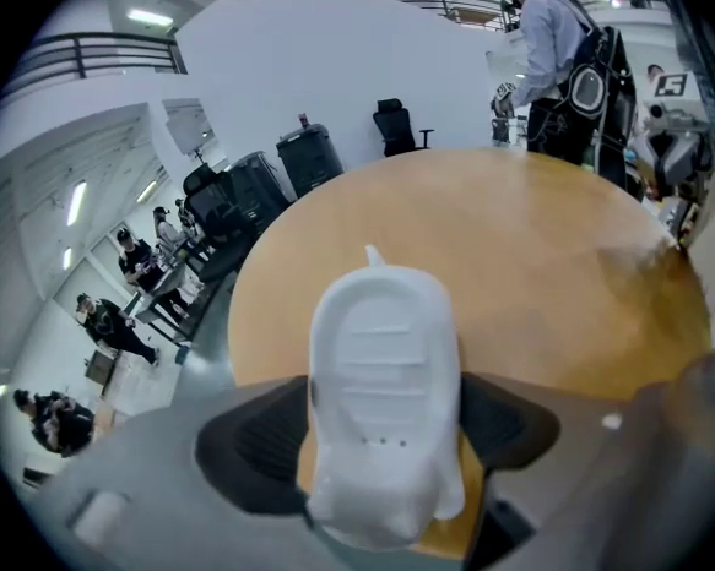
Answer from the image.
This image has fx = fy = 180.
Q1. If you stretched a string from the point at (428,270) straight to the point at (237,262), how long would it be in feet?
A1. About 5 ft.

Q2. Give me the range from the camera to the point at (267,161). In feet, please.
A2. About 7 ft.

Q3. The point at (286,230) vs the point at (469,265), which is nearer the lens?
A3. The point at (469,265).

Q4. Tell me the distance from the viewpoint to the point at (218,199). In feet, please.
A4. About 4 ft.

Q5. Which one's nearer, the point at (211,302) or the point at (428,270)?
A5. The point at (428,270).

